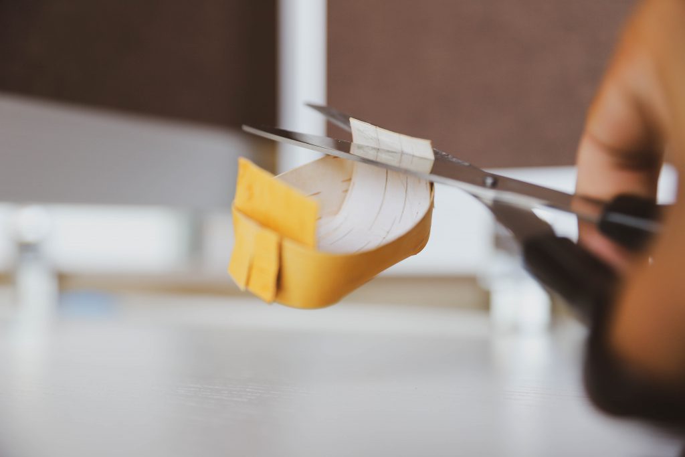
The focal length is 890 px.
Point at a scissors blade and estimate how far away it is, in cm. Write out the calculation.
Position in the image: (437, 172)
Endpoints: (245, 125), (599, 213)
Size in the image = sqrt((599 - 245)**2 + (213 - 125)**2) = 365 px
Physical size ~ 11.9 cm
Depth = focal length * physical size / size in the image = 890 * 11.9 / 365 = 29.0 cm
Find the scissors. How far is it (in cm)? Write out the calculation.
Position in the image: (513, 213)
Endpoints: (243, 128), (639, 248)
Size in the image = sqrt((639 - 243)**2 + (248 - 128)**2) = 414 px
Physical size ~ 13.3 cm
Depth = focal length * physical size / size in the image = 890 * 13.3 / 414 = 28.6 cm
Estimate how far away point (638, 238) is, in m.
0.276
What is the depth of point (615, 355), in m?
0.257
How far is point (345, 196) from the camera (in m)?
0.342
